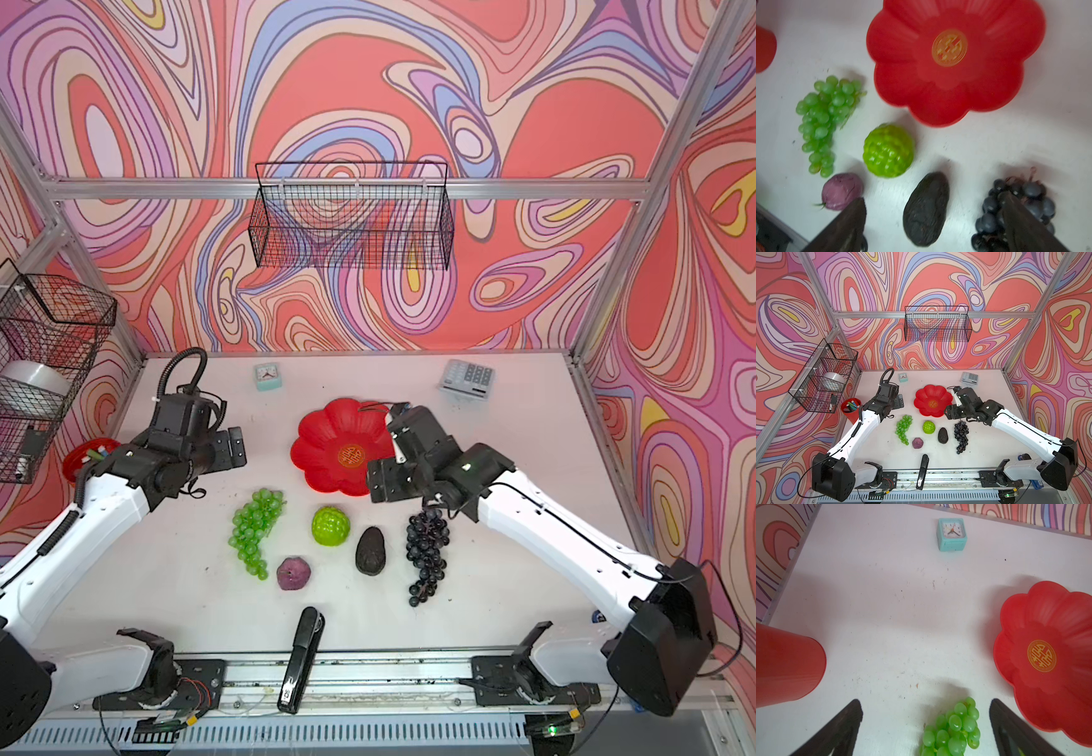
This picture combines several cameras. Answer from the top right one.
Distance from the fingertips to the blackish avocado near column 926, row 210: 15 centimeters.
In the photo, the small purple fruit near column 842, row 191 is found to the left of the gripper.
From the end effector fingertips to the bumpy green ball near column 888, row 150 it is 16 centimeters.
